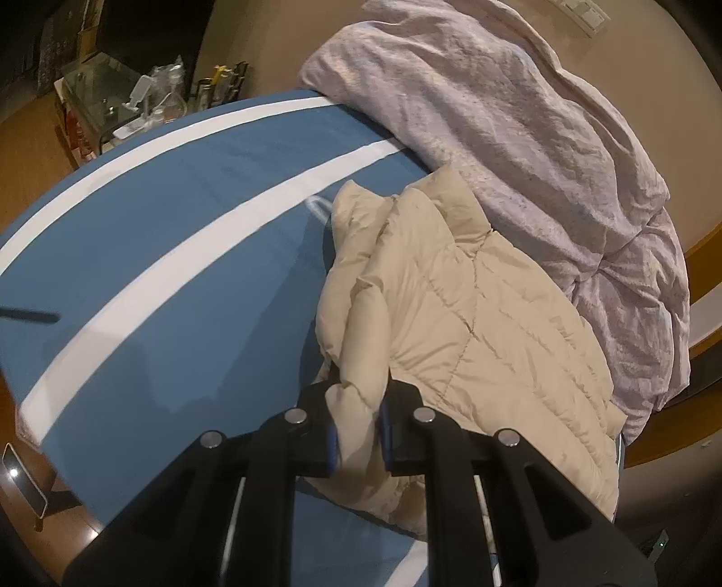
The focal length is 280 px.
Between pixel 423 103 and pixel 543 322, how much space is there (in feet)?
1.095

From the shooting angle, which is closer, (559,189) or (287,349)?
(287,349)

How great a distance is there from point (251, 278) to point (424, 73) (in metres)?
0.371

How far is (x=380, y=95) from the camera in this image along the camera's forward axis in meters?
0.328

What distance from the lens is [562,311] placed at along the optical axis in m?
0.234

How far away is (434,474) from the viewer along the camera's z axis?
5.4 centimetres

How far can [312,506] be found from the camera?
128 mm

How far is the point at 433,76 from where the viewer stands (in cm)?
30.2

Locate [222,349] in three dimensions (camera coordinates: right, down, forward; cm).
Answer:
(-8.2, 3.3, 14.9)

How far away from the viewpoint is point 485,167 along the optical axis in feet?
1.175

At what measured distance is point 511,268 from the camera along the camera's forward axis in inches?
9.55

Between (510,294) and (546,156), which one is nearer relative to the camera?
(510,294)

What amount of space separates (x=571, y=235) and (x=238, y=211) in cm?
48.2

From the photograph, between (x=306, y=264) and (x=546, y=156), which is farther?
(x=546, y=156)

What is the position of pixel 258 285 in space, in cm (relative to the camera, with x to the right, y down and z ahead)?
(-6.9, -0.6, 18.0)

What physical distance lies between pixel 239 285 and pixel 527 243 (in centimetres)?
41.1

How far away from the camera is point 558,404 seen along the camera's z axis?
0.587 ft

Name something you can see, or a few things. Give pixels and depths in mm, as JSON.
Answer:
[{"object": "jacket", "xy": [460, 325], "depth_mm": 177}]
